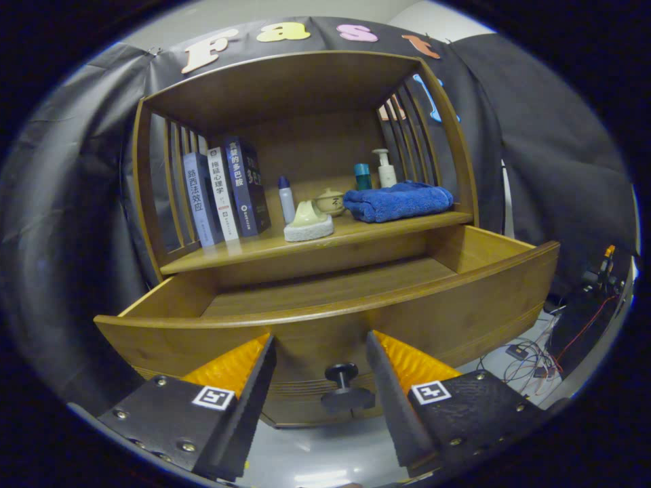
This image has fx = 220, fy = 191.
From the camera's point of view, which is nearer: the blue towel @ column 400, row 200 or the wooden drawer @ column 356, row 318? wooden drawer
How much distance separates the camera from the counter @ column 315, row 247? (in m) 0.307
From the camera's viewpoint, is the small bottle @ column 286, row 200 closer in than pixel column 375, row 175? Yes.
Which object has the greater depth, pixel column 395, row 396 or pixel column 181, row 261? pixel column 181, row 261
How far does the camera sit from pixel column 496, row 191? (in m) 0.815
